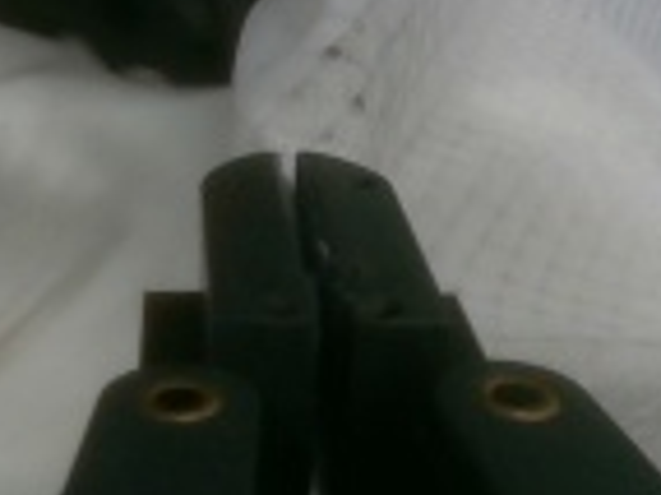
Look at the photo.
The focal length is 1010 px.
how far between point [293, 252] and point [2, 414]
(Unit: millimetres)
133 mm or so.
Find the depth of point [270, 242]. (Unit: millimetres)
Estimated at 91 mm.
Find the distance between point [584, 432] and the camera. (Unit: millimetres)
I'd estimate 71 mm.
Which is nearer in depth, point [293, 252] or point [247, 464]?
Point [247, 464] is the nearer one.
